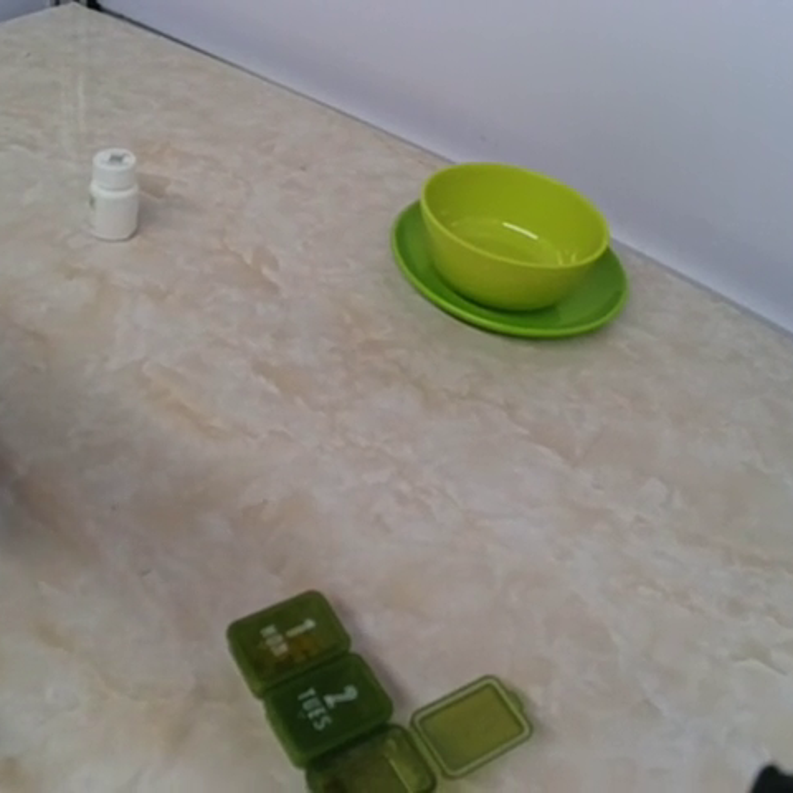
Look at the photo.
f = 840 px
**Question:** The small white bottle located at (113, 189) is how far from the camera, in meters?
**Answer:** 0.473

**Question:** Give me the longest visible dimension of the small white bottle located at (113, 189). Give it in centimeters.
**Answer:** 5.4

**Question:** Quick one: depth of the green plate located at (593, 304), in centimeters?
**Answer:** 50.1

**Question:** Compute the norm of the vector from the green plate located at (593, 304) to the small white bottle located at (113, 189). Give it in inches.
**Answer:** 11.6

